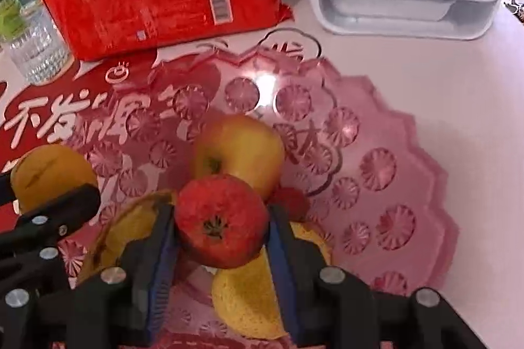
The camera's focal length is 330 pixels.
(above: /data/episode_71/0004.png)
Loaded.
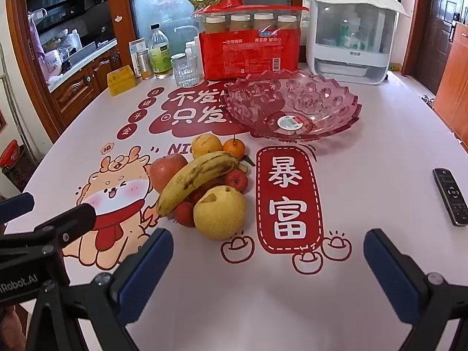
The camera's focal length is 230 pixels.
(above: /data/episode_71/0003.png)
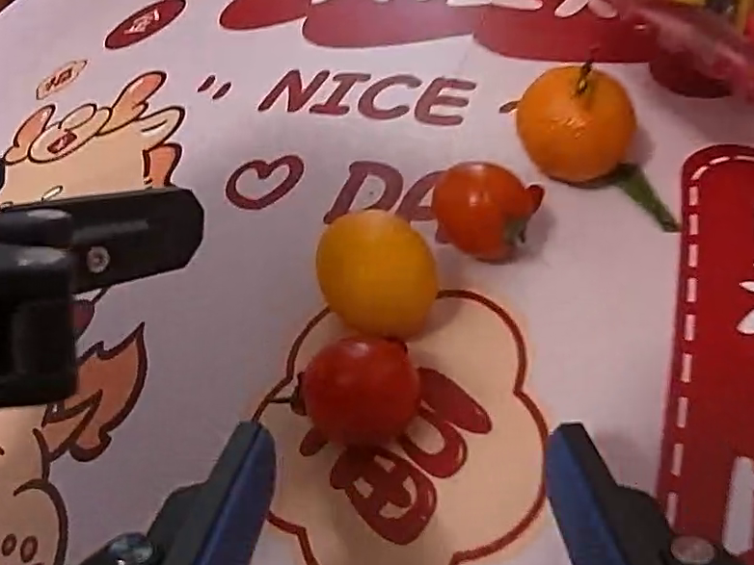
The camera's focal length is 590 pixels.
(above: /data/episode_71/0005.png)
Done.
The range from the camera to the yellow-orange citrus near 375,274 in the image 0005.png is 15 centimeters.
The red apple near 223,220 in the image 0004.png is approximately 3 centimeters in width.
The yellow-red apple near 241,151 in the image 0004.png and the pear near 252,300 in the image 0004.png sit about 9 centimeters from each other.
